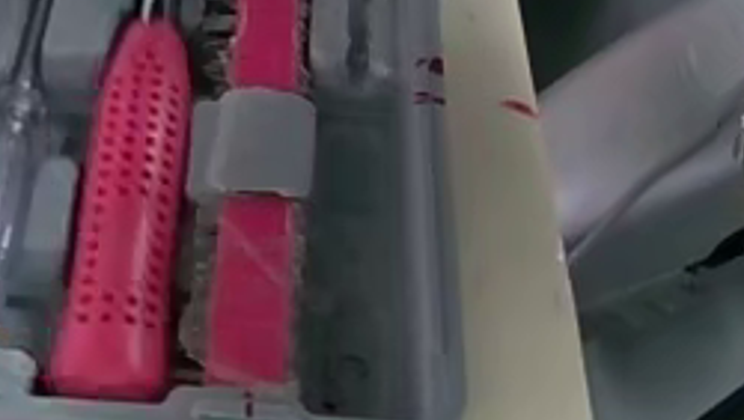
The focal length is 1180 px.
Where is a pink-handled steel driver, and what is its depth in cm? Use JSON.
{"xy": [111, 338], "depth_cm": 22.8}
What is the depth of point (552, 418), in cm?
24.3
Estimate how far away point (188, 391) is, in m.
0.226
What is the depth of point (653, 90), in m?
0.460
